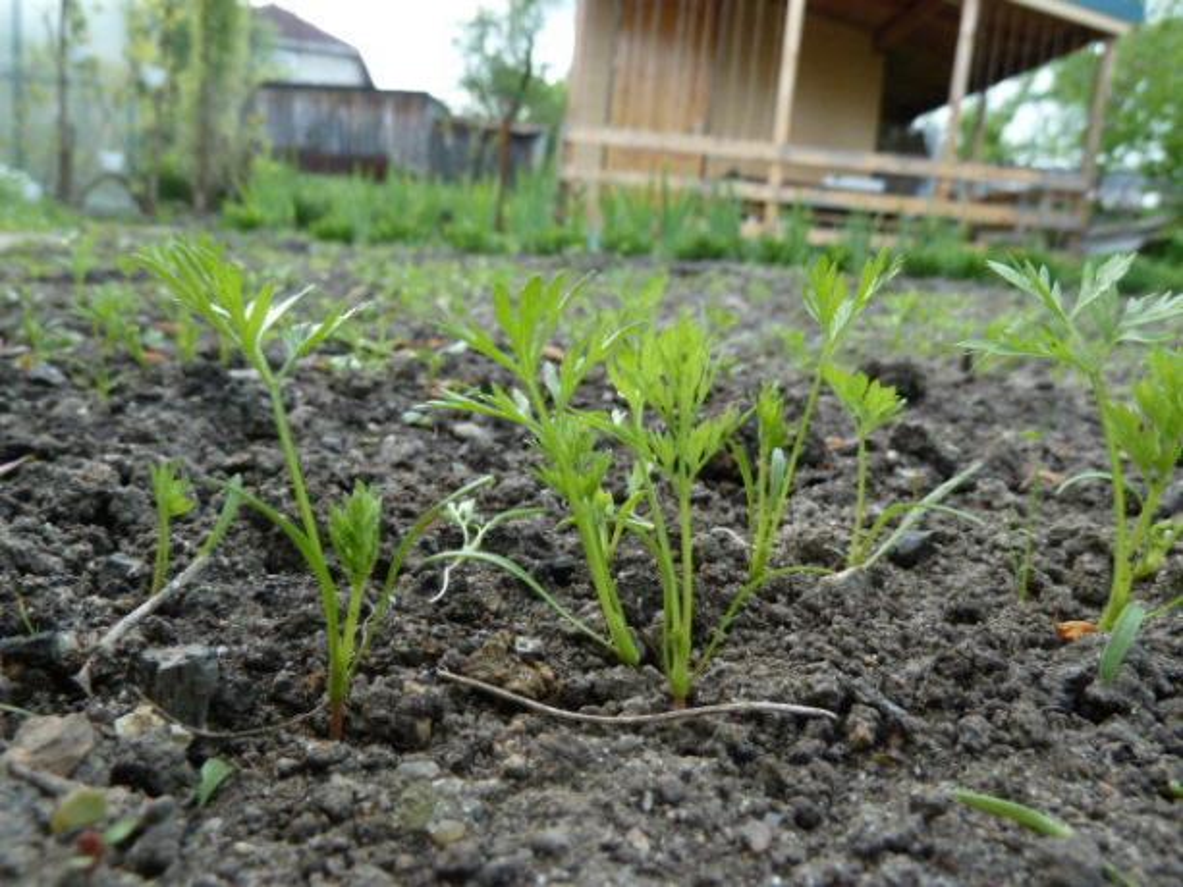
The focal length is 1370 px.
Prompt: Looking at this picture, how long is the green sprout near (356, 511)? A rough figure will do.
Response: Approximately 3 inches.

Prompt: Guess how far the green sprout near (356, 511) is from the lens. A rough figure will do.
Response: Approximately 9 inches.

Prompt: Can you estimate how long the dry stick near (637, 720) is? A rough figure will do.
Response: Approximately 3 inches.

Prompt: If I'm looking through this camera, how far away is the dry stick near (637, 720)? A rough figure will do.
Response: Approximately 9 inches.

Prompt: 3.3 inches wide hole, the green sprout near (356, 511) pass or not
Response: Yes.

